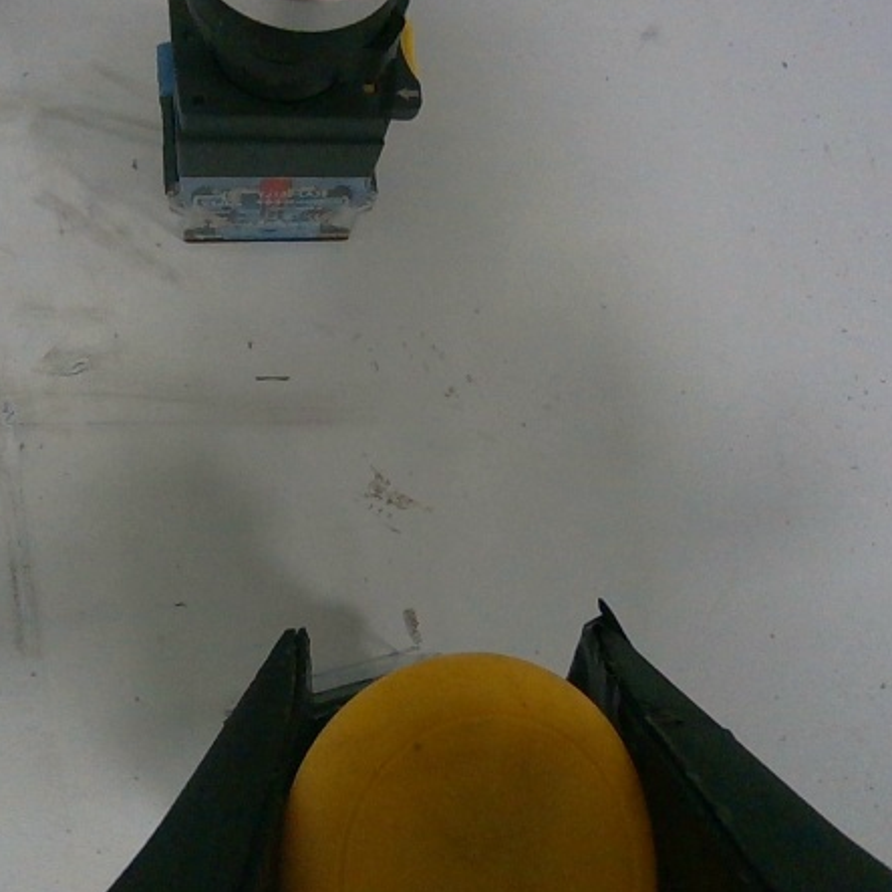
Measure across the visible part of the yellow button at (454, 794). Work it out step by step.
True size ≈ 3.4 cm
Edge pixels: (290, 794), (641, 794)
Size in the image = 641 - 290 = 351 px
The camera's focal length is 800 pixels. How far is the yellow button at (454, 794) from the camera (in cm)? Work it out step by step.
Depth = focal length · true size / size in the image = 800 · 3.4 / 351 = 7.7 cm
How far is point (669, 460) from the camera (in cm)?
16.2
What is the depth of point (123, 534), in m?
0.14
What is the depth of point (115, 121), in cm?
15.3
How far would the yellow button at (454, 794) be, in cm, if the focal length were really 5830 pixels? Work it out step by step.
Depth = focal length · true size / size in the image = 5830 · 3.4 / 351 = 56.5 cm
